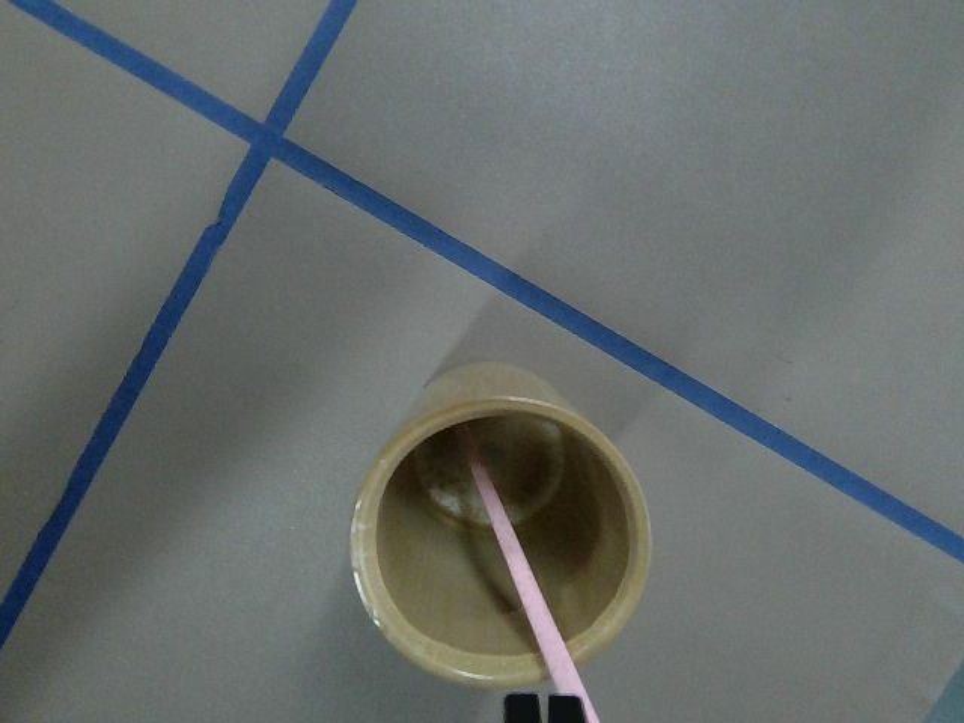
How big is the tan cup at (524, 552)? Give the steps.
Physical size ≈ 8.4 cm
Opposite edges: (380, 454), (626, 622)
Size in pixels = √((626 − 380)² + (622 − 454)²) = 298 px
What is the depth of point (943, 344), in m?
0.32
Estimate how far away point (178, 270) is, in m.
0.31
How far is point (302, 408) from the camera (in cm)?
31.7
